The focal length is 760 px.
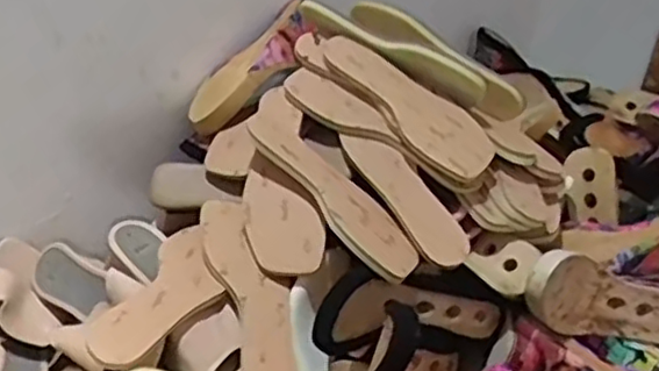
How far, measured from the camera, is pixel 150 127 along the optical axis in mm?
910

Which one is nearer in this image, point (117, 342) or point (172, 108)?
point (117, 342)

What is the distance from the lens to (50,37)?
0.789 metres

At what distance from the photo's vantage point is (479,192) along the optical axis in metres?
0.804

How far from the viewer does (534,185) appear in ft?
2.688

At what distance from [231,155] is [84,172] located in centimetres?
17.3

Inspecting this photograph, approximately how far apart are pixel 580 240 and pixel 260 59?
43.2 centimetres

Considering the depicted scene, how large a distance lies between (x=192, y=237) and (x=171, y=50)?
237mm

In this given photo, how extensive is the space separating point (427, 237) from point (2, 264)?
17.75 inches

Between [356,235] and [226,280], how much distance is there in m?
0.136

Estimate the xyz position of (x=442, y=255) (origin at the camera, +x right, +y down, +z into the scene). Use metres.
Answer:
(0.114, 0.071, 0.763)

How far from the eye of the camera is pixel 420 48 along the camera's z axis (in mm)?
866

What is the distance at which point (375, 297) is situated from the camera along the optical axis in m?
0.742

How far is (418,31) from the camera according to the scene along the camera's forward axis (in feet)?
2.899

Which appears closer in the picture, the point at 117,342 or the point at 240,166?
the point at 117,342

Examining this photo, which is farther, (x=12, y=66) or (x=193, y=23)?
(x=193, y=23)

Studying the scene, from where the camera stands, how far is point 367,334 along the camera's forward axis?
0.751 metres

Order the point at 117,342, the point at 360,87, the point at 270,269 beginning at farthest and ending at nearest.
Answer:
the point at 360,87 → the point at 270,269 → the point at 117,342

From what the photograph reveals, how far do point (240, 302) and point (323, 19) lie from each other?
367mm

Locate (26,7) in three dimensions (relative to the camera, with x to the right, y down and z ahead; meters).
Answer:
(-0.301, -0.177, 0.758)

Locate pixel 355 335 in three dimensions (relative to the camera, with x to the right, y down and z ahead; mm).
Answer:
(25, 149, 750)

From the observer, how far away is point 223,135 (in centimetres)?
87.5

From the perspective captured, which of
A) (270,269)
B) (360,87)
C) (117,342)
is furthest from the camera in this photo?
(360,87)
